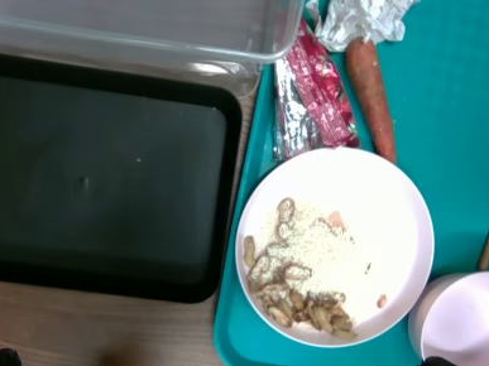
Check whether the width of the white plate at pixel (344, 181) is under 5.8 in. nope
